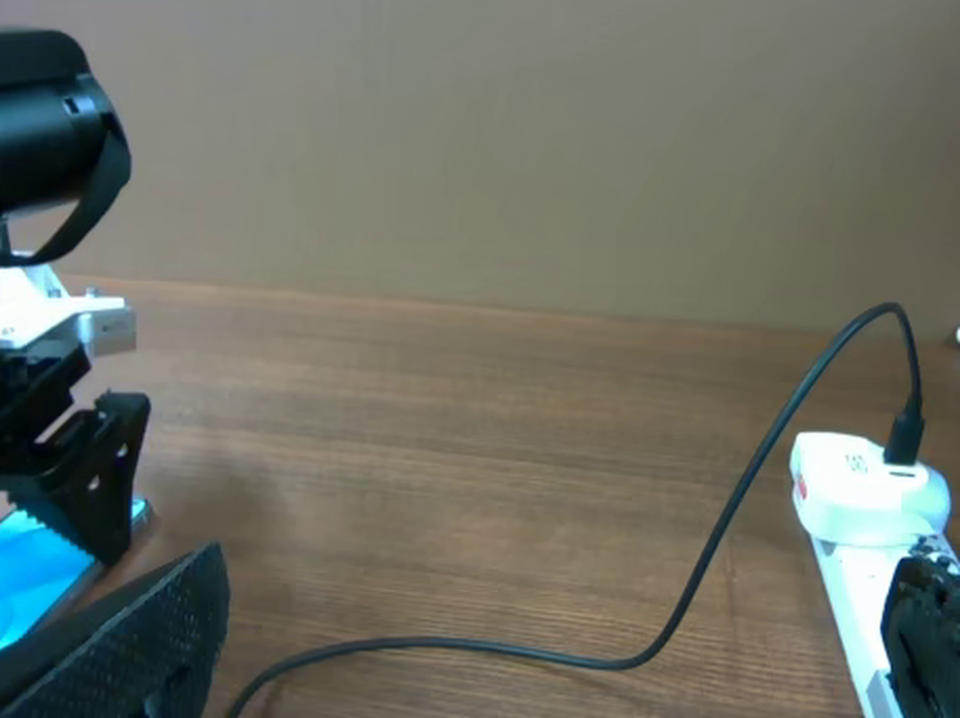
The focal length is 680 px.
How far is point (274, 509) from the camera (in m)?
0.376
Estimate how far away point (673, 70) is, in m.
0.541
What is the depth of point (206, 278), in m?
0.661
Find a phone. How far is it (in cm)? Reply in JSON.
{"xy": [22, 572], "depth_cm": 31.8}
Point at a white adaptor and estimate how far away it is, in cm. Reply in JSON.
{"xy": [870, 504], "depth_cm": 32.4}
